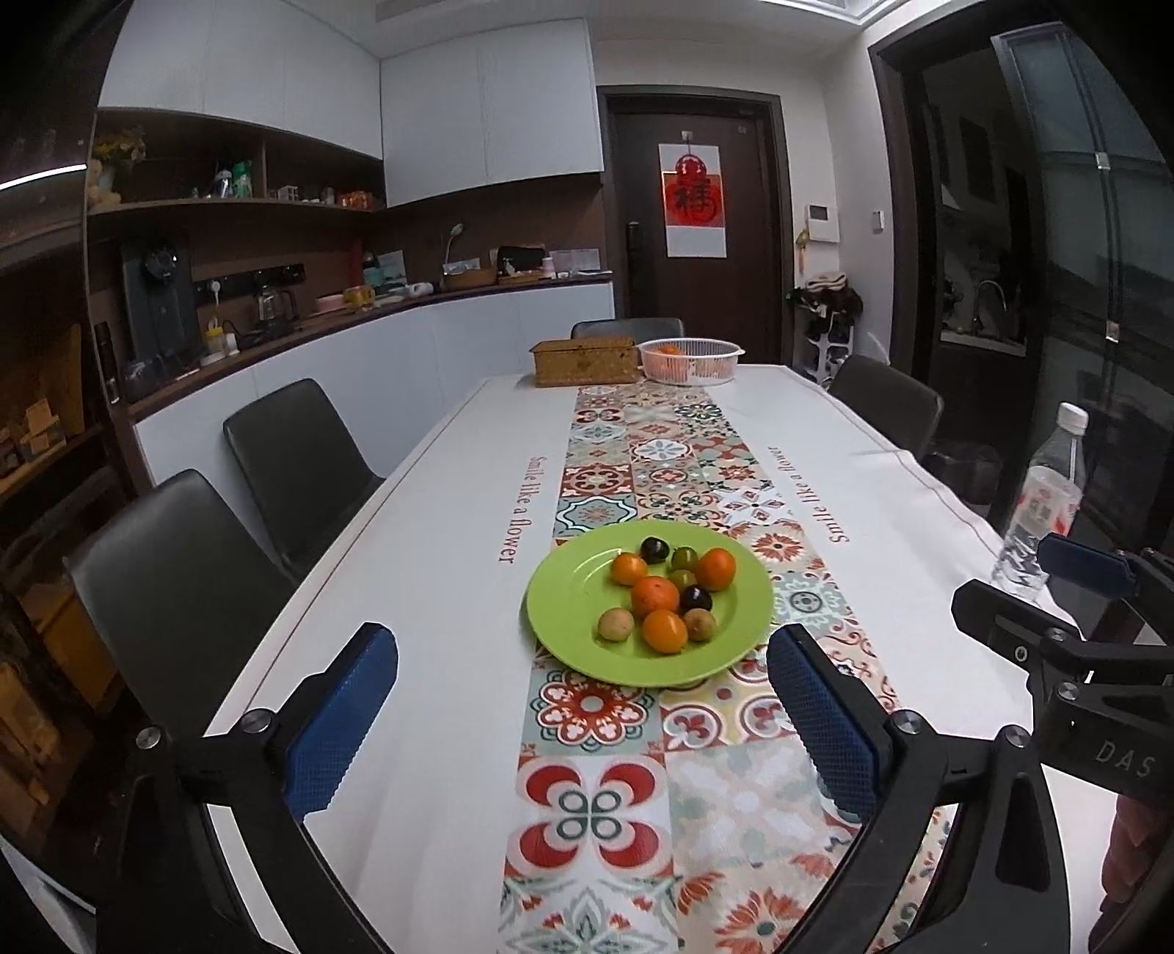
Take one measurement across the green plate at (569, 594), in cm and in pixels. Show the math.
Real span ≈ 21.7 cm
Opposite edges: (525, 603), (773, 603)
Span in the image = 773 - 525 = 248 px
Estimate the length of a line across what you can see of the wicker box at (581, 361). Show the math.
Real span ≈ 25.0 cm
Opposite edges: (535, 364), (637, 359)
Span in the image = √((637 - 535)² + (364 - 359)²) = 102 px
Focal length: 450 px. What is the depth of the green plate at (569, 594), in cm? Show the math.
Depth = focal length × real span / span in the image = 450 × 21.7 / 248 = 39.4 cm
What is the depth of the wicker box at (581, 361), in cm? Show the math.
Depth = focal length × real span / span in the image = 450 × 25.0 / 102 = 110.3 cm
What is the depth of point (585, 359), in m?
1.063
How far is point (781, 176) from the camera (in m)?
1.736
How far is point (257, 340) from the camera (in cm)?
119.4
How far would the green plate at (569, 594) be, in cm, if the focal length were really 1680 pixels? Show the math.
Depth = focal length × real span / span in the image = 1680 × 21.7 / 248 = 147.0 cm
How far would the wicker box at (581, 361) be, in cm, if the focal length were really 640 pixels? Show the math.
Depth = focal length × real span / span in the image = 640 × 25.0 / 102 = 156.9 cm
